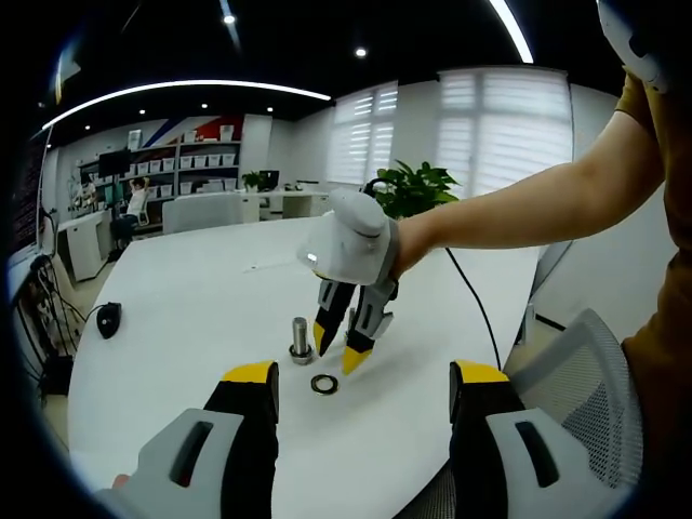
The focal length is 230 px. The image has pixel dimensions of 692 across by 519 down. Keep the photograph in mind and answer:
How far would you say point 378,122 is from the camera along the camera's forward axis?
293.3 centimetres

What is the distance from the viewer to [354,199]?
0.557 feet

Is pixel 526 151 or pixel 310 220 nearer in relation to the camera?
pixel 310 220

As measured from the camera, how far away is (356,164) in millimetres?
3410

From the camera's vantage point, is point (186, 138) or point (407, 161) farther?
point (186, 138)

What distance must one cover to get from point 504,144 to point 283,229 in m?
2.244

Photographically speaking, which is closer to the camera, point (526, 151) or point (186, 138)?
point (526, 151)

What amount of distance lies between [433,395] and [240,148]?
5034 mm

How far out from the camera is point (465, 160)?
210.7 cm

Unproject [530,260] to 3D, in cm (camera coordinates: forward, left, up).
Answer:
(102.6, -98.3, 2.8)

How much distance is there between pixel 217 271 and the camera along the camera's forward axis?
1.711 feet

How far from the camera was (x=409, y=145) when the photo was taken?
2.601 meters

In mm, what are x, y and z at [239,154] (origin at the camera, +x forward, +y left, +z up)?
(3842, 2386, 2262)

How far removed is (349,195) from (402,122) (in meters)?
3.121

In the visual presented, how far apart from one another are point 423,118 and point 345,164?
1.610 m

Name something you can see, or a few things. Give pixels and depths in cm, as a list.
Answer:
- bolt (301, 337): 28.3 cm
- washer (323, 383): 26.8 cm

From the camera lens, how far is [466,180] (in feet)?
7.064

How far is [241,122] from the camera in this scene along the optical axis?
368.4 centimetres
